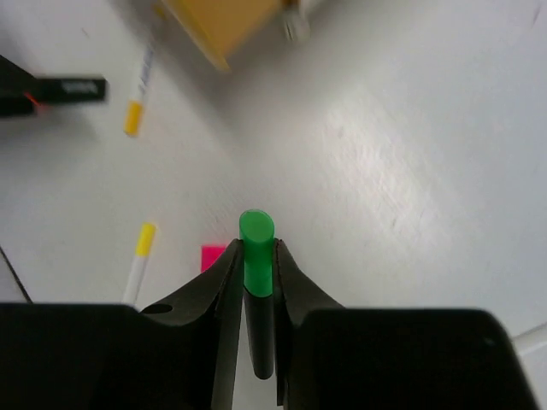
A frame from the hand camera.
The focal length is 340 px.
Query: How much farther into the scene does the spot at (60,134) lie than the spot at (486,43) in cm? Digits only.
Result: 7.0
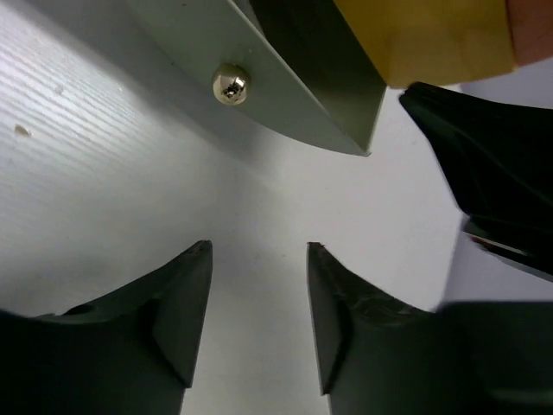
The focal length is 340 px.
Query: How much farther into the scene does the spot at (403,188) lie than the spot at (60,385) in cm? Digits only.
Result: 49.5
